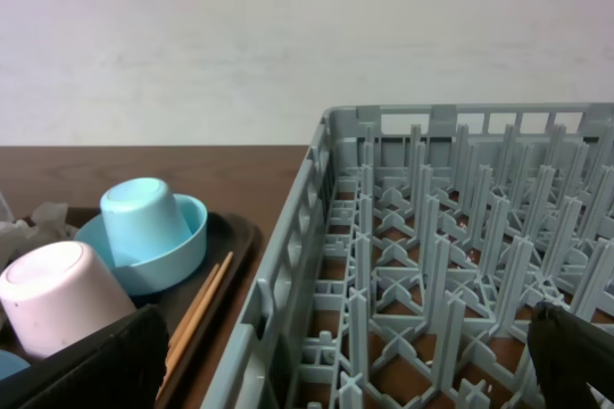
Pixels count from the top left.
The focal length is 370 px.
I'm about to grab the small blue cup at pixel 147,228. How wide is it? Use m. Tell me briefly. I'd estimate 0.062 m.
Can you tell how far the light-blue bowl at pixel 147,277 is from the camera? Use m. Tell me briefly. Maybe 0.323 m.
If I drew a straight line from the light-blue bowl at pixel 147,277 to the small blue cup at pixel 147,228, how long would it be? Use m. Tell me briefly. I'd say 0.046 m.
